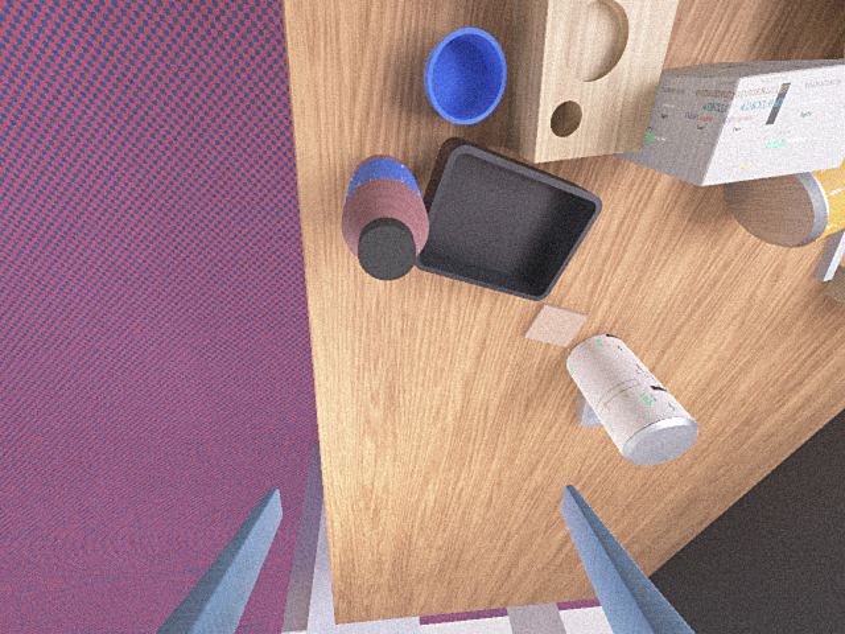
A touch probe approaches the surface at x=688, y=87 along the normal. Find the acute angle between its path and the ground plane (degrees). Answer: 0
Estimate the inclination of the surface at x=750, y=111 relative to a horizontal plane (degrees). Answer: 0
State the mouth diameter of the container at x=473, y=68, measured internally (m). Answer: 0.043
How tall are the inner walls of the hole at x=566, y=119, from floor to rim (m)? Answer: 0.025
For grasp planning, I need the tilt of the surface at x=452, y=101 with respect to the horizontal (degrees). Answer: 0
